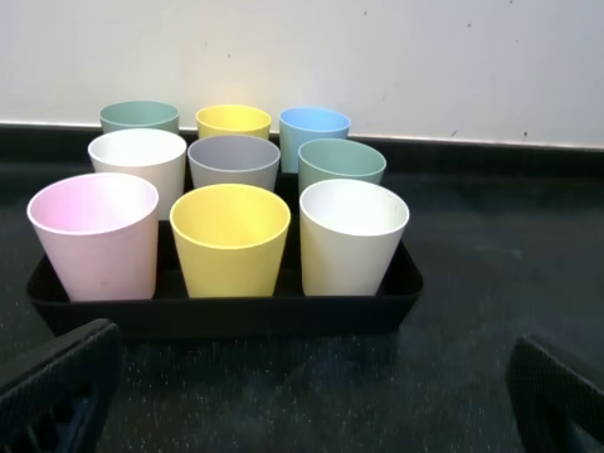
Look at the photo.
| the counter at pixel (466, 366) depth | 28.8 centimetres |
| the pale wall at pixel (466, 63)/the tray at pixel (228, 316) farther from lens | The pale wall |
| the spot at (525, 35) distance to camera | 48.6 centimetres |
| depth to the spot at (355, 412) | 25.0 centimetres |
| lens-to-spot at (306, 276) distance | 30.8 centimetres |
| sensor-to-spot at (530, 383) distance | 8.9 centimetres |
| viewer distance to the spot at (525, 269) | 40.4 centimetres |
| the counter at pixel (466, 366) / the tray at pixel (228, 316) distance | 17.0 centimetres |
